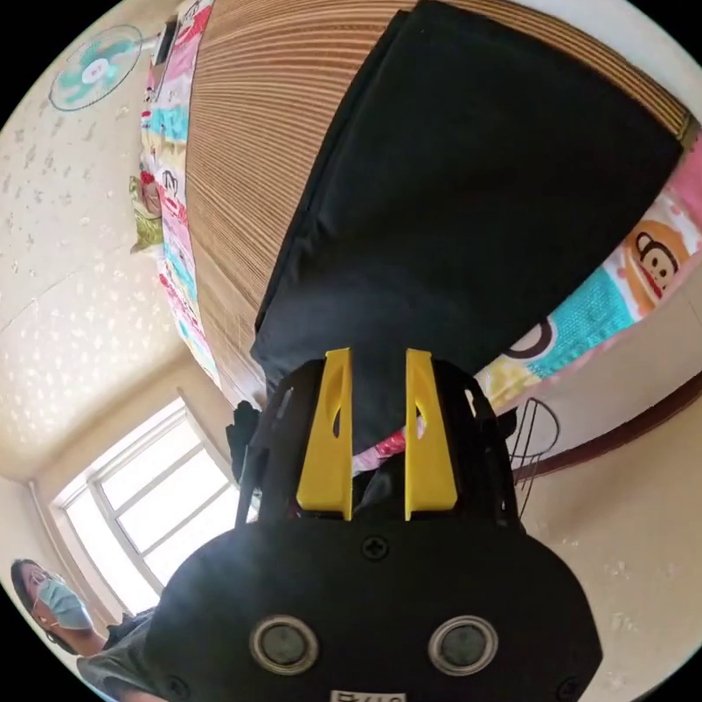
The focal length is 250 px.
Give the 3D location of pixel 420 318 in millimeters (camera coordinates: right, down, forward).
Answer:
(81, -38, 278)

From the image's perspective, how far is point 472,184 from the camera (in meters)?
0.175

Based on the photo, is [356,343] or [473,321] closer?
[473,321]

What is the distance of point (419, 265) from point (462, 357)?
4.54 inches

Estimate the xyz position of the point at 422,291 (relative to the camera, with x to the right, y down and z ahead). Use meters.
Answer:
(0.078, -0.067, 0.260)

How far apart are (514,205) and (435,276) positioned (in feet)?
0.351

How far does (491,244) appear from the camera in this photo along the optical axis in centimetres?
19.1

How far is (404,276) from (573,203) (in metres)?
0.188

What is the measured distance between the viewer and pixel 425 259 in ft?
0.788

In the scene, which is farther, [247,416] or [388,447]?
[247,416]

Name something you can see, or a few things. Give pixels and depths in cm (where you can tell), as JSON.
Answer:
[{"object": "person", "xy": [51, 604]}, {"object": "black pants", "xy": [479, 193], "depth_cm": 17.6}, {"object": "cartoon-printed quilt", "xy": [645, 263]}, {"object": "window", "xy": [156, 490]}, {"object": "bamboo mat", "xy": [252, 149]}]

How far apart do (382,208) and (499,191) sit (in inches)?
4.84

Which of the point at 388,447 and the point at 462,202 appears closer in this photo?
the point at 462,202

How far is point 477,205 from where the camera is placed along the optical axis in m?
0.183

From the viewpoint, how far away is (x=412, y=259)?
0.250 metres

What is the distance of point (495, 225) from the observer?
18.1cm

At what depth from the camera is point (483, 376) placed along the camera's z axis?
0.261 metres

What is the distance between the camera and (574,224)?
0.135 metres
